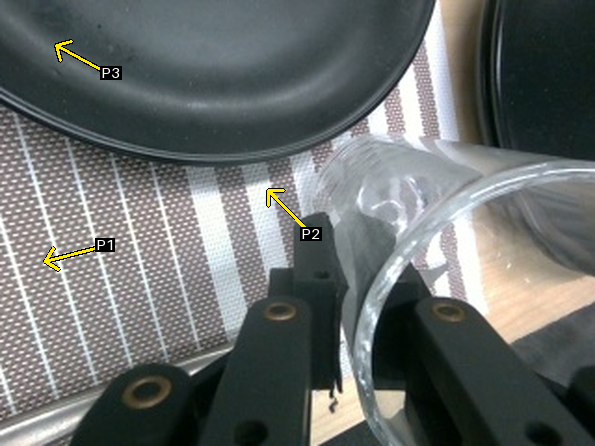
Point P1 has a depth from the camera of 5.5 in.
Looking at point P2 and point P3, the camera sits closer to point P3.
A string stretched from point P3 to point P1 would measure 2.8 in.
